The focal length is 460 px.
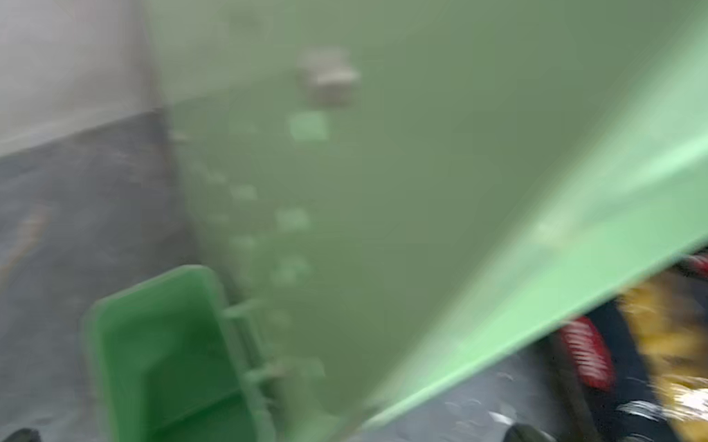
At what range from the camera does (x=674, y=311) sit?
308mm

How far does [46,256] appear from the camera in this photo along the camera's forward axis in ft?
1.027

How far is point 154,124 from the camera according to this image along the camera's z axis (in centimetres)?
38.9

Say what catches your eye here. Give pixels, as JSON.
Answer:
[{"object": "small green cup", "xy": [177, 375]}]

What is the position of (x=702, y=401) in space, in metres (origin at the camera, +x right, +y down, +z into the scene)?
(0.179, 0.088, 0.288)

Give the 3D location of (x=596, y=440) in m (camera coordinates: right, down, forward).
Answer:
(0.131, 0.114, 0.295)

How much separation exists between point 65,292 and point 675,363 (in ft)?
1.244

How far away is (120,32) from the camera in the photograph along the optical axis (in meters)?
0.358

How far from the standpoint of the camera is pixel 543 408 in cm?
33.8

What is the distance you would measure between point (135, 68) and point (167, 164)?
3.75 inches

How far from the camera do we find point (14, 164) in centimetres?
34.4

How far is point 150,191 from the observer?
14.04 inches

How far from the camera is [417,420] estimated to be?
316 millimetres

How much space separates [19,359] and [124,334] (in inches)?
4.64

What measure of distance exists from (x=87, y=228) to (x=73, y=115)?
0.114 m
